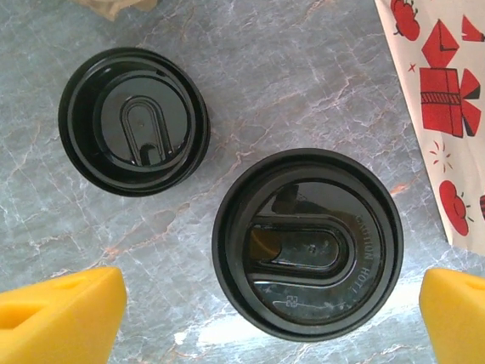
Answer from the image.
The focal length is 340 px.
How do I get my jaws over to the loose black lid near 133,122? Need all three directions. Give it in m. 0.091 m left, 0.000 m up and 0.136 m forward
